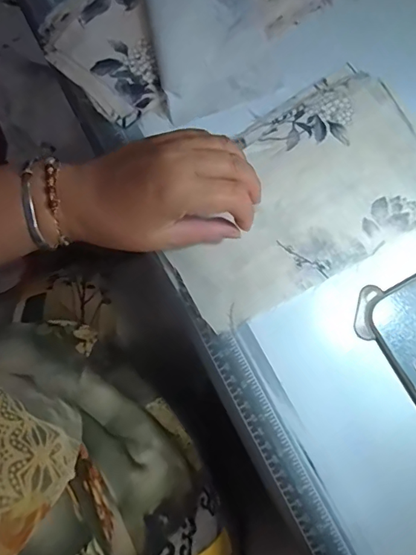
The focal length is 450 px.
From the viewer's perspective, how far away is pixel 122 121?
1.237 ft

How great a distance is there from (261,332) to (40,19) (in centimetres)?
35.1

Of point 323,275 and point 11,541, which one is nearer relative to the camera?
point 11,541

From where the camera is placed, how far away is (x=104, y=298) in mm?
484

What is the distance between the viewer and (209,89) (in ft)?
1.246

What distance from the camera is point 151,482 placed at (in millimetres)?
290

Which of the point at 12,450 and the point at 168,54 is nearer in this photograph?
the point at 12,450

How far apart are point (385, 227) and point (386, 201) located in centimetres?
2.3

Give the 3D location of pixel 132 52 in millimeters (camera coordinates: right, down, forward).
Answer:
(-66, -197, 381)

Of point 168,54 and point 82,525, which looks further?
point 168,54

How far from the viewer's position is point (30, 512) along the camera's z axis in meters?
0.195

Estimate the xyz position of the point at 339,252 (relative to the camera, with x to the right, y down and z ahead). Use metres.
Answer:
(0.102, -0.021, 0.352)

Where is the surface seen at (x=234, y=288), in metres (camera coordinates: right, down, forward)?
(0.020, 0.007, 0.344)

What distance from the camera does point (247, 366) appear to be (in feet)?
1.102

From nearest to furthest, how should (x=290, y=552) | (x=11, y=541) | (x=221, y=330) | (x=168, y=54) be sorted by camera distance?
(x=11, y=541)
(x=221, y=330)
(x=168, y=54)
(x=290, y=552)

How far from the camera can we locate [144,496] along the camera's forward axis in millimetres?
283

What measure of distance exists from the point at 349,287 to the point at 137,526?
0.213 metres

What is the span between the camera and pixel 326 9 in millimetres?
410

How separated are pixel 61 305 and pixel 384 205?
1.078 ft

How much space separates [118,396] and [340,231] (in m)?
0.209

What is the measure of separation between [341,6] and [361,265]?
25.7 cm

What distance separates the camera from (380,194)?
36.3 cm

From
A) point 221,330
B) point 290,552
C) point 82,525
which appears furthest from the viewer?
point 290,552
